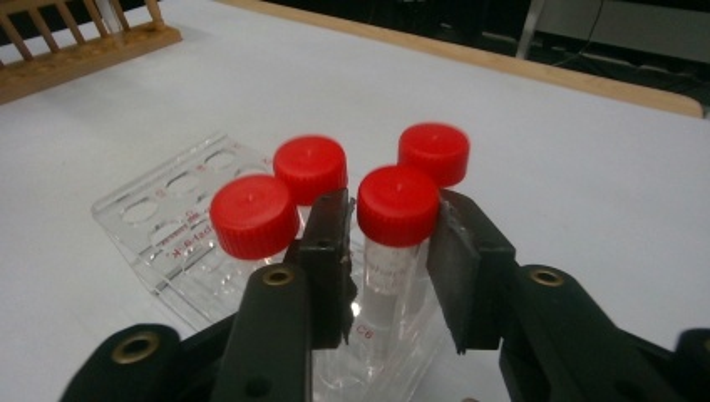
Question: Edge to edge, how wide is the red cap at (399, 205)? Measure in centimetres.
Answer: About 1.8 centimetres.

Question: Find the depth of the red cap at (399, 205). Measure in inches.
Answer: About 3.2 inches from the camera.

